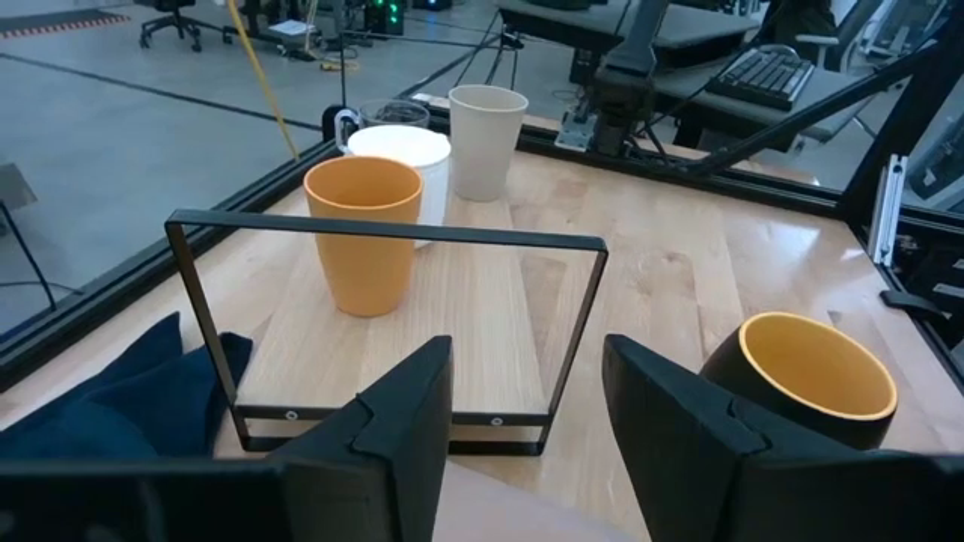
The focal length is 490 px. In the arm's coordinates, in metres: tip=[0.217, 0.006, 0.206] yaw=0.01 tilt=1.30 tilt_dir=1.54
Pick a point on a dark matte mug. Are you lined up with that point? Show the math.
Dark matte mug: at (785, 362)
Spot straight below the gripper: below the picture
Offset right in the picture ≈ 0.221 m
Offset up in the picture ≈ 0.163 m
Picture right, in the arm's axes = (cos(yaw), sin(yaw)) = (cos(0.01), sin(0.01)) = (1.000, 0.010)
Picture up, in the arm's axes = (-sin(yaw), cos(yaw)) = (-0.010, 1.000)
Move = offset right × picture right + offset up × picture up = 0.221 × (1.000, 0.010) + 0.163 × (-0.010, 1.000) = (0.219, 0.165) m
Goal = tip + move = (0.217, 0.006) + (0.219, 0.165) = (0.436, 0.171) m
Distance to move = √(0.219² + 0.165²) = 0.274 m
Lined up (within 0.02 m)? 0.274 ≥ 0.02, so no
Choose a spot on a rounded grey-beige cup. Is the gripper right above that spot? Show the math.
Rounded grey-beige cup: at (487, 112)
Spot straight below the gripper: below the picture
Offset right in the picture ≈ 0.001 m
Offset up in the picture ≈ 0.409 m
Picture right, in the arm's axes = (cos(yaw), sin(yaw)) = (cos(0.01), sin(0.01)) = (1.000, 0.010)
Picture up, in the arm's axes = (-sin(yaw), cos(yaw)) = (-0.010, 1.000)
Move = offset right × picture right + offset up × picture up = 0.001 × (1.000, 0.010) + 0.409 × (-0.010, 1.000) = (-0.003, 0.409) m
Goal = tip + move = (0.217, 0.006) + (-0.003, 0.409) = (0.214, 0.415) m
Distance to move = √((-0.003)² + 0.409²) = 0.409 m
Lined up (within 0.02 m)? 0.409 ≥ 0.02, so no
